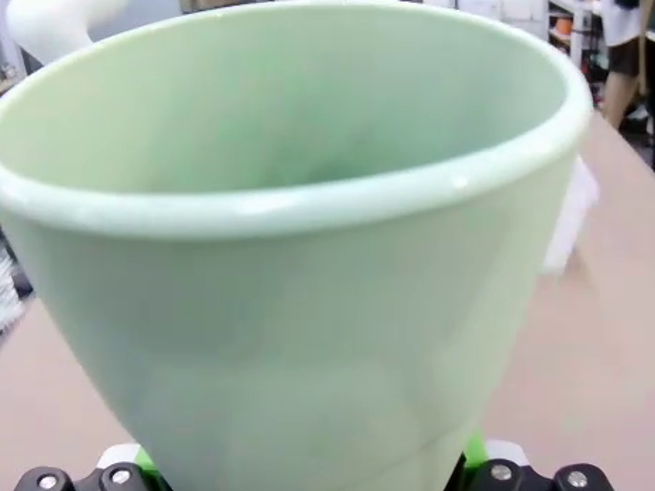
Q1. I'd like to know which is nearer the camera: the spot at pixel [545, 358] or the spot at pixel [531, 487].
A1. spot at pixel [531, 487]

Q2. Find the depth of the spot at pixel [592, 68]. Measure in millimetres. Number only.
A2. 2416

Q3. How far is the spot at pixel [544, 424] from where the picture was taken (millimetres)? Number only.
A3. 261

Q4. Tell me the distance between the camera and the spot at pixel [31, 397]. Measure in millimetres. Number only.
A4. 301

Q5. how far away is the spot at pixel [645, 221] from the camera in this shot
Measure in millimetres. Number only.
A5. 403

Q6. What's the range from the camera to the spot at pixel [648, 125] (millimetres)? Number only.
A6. 2373

